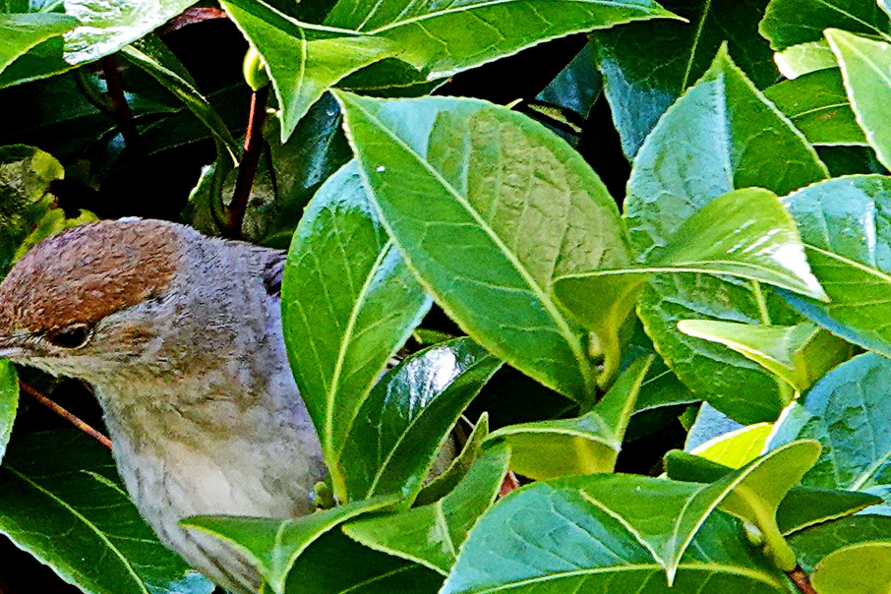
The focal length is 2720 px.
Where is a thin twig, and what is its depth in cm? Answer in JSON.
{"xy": [247, 163], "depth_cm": 39.8}
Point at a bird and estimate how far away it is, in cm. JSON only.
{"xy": [170, 389], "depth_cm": 42.2}
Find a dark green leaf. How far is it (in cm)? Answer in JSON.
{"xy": [95, 535], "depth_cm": 38.5}
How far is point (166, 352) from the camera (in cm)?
42.3
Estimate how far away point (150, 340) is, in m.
0.424
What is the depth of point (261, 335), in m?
0.430
